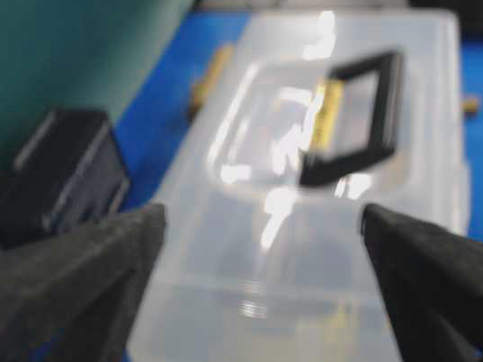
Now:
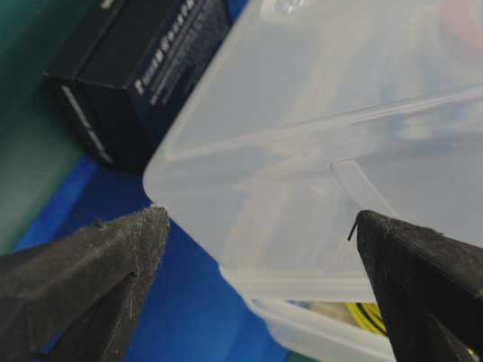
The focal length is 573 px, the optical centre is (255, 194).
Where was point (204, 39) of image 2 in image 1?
[103, 184]
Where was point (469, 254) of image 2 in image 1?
on the gripper
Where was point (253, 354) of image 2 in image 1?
out of view
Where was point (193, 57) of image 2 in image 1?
[94, 199]
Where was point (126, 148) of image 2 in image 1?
hidden
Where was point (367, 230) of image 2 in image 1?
on the gripper
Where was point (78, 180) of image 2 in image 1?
out of view
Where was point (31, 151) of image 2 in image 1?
out of view
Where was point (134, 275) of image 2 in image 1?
on the gripper
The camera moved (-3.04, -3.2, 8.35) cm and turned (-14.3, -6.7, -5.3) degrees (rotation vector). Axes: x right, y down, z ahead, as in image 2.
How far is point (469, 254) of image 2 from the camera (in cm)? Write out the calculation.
Same point in image 1: it moves with the camera, so can't triangulate
Depth by eye ≈ 11.3 cm
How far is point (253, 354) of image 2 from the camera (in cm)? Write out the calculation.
Same point in image 1: out of view, so can't triangulate
Depth by eye ≈ 31.9 cm
